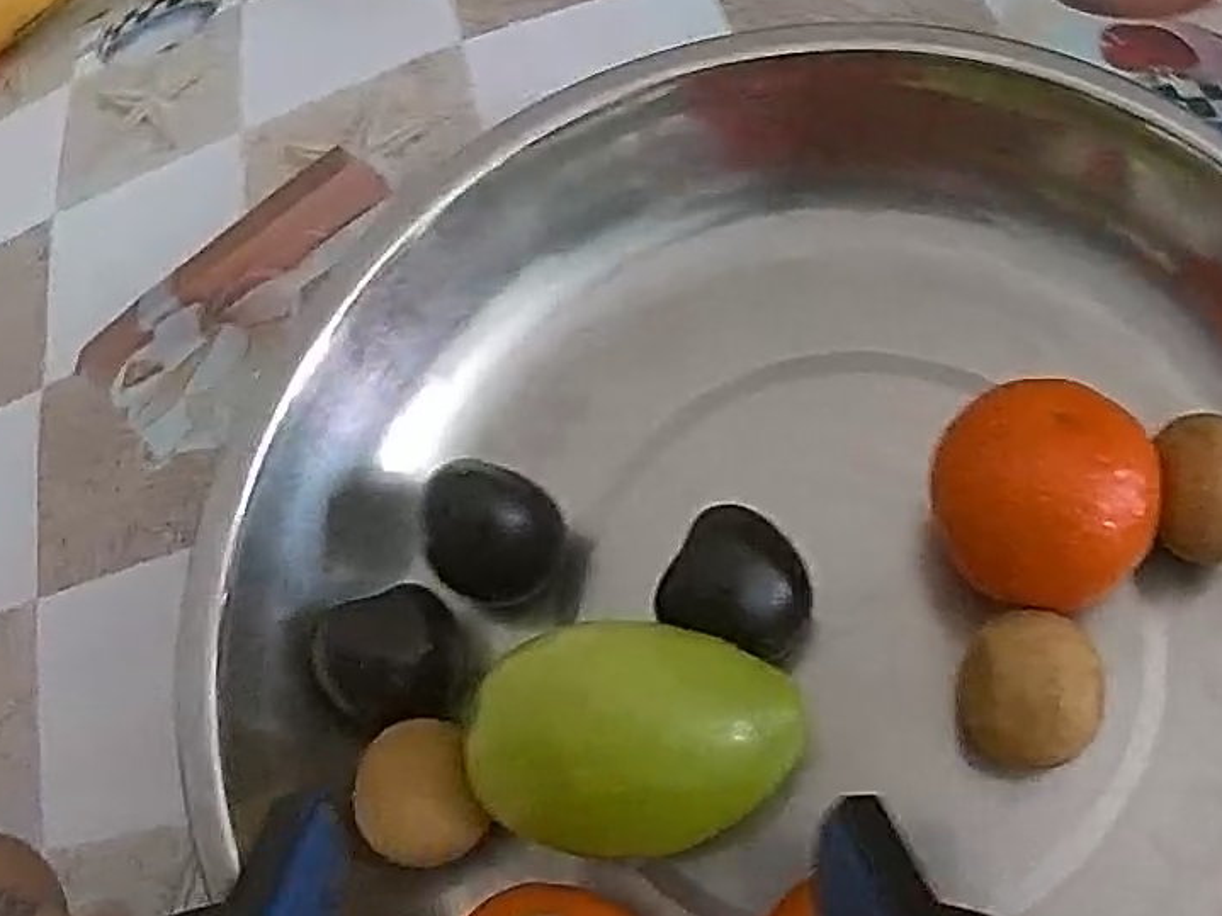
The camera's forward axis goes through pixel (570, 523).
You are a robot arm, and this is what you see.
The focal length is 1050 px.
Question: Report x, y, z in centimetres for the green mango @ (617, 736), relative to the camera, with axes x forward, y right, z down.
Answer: [15.4, 0.7, 2.8]

